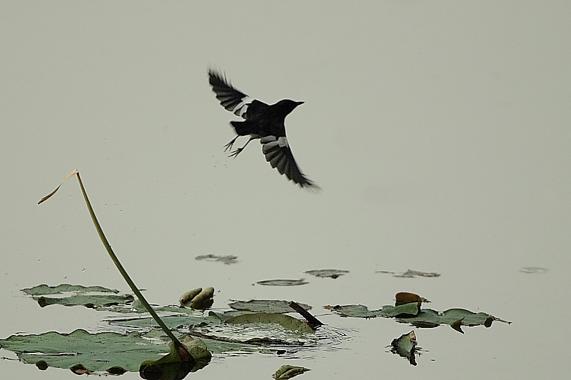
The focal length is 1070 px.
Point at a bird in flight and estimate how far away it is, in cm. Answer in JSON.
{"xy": [260, 127], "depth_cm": 160.2}
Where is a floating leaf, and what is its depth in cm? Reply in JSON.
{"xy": [78, 295], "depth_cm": 139.4}
